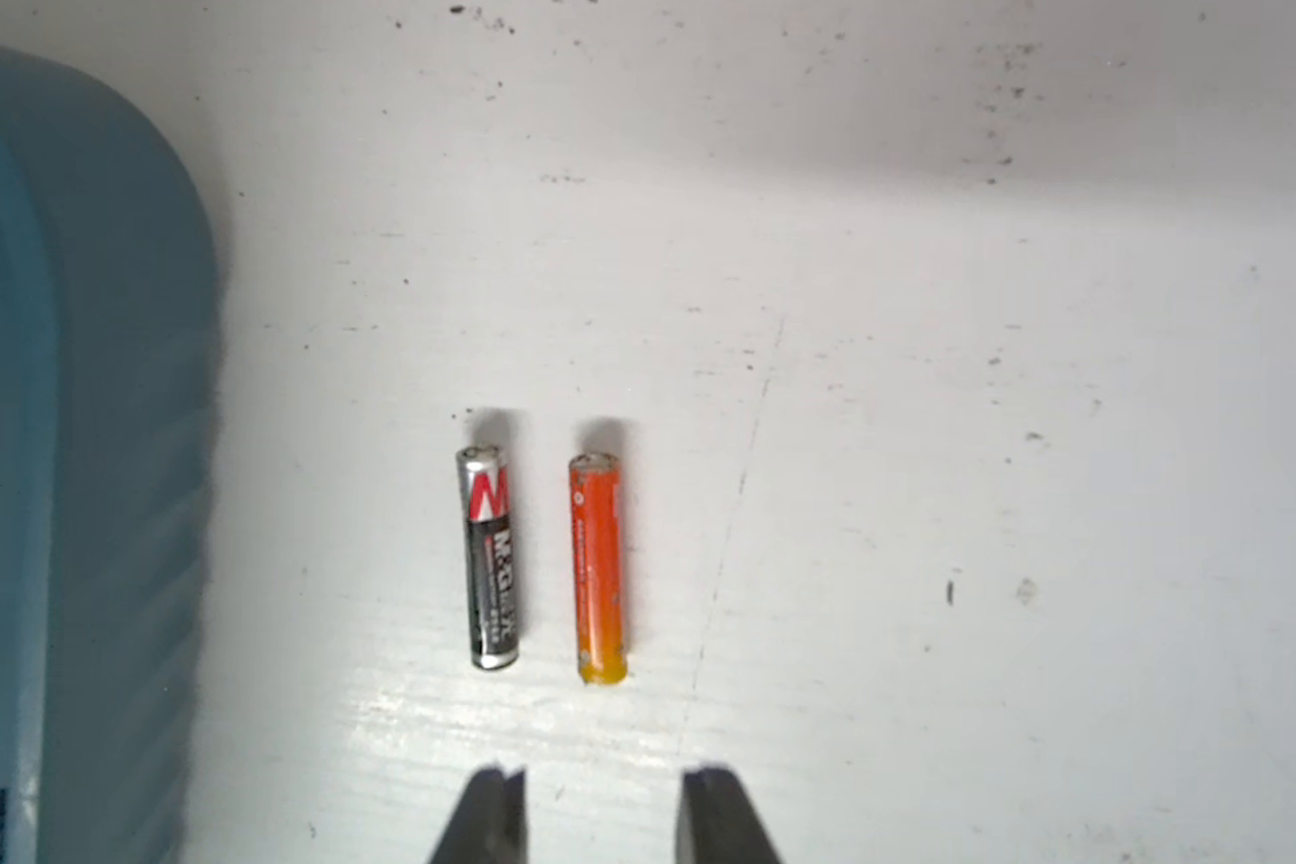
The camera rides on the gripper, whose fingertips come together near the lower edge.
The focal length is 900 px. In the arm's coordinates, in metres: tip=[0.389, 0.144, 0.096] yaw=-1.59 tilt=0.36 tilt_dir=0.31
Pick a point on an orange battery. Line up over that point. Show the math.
Orange battery: pixel (591, 470)
Where the gripper would land: (636, 518)
Error right in the image ≈ -0.008 m
Error up in the image ≈ 0.011 m
Image right, in the arm's axes = (cos(yaw), sin(yaw)) = (cos(-1.59), sin(-1.59)) = (-0.019, -1.000)
Image up, in the arm's axes = (-sin(yaw), cos(yaw)) = (1.000, -0.019)
Move = error right × image right + error up × image up = -0.008 × (-0.019, -1.000) + 0.011 × (1.000, -0.019) = (0.011, 0.008) m
New position = tip + move = (0.389, 0.144) + (0.011, 0.008) = (0.400, 0.152) m
Length of the move = √(0.011² + 0.008²) = 0.014 m
Lined up to begin with (within 0.02 m)? 0.014 < 0.02, so yes
